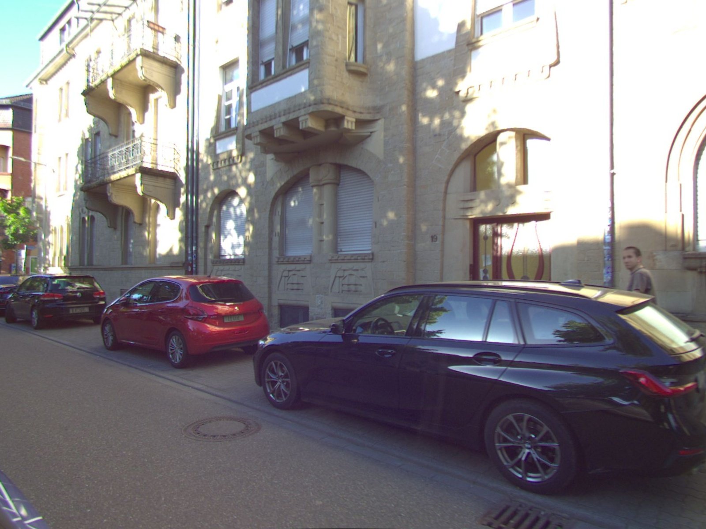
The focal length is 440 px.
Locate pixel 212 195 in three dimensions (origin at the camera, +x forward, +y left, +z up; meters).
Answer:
(13.03, 4.18, 2.01)

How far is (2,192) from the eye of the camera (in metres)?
36.8

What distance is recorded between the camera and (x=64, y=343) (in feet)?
31.8

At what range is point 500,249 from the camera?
7.76 m

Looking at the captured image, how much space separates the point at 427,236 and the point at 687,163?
392cm

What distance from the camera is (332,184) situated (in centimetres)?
959

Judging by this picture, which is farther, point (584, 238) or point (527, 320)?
point (584, 238)

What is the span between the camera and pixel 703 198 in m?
5.81

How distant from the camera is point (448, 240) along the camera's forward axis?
8.04m

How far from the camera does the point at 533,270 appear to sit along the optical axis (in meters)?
7.41

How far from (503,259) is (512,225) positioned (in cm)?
58

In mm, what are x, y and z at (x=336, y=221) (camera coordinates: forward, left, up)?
(9645, 355, 922)

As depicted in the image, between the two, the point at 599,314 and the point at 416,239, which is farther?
the point at 416,239

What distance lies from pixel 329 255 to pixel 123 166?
37.0 ft

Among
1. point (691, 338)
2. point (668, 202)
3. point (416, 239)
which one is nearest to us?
point (691, 338)

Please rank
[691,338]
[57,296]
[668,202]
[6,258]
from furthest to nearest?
1. [6,258]
2. [57,296]
3. [668,202]
4. [691,338]

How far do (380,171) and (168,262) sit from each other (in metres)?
8.63

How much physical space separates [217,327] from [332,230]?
11.5 feet

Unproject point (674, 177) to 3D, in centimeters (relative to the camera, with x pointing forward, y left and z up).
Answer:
(589, -425, 113)

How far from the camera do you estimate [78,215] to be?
1947 cm

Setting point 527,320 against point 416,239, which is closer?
point 527,320

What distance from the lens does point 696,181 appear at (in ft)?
18.9

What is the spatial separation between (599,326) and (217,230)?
38.5 feet
